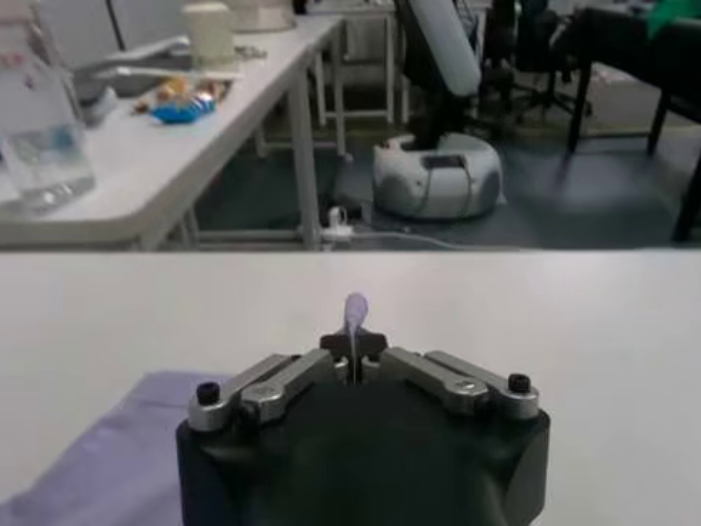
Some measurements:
The spot at pixel (157,82) appears at a camera distance of 0.96 m.
The range from the camera to the spot at pixel (537,25) is 3.03 m.
The estimated depth of the spot at pixel (200,360) from the camera is 0.27 m.
The camera depth at the spot at pixel (573,227) is 2.03 m.
Looking at the spot at pixel (324,153) and the spot at pixel (321,260), what sits nearer the lens is the spot at pixel (321,260).
Taking depth into account, the spot at pixel (573,227) and the spot at pixel (537,25) are 1.73 m apart.
The distance between the lens and the spot at pixel (568,155) is 2.74 m.
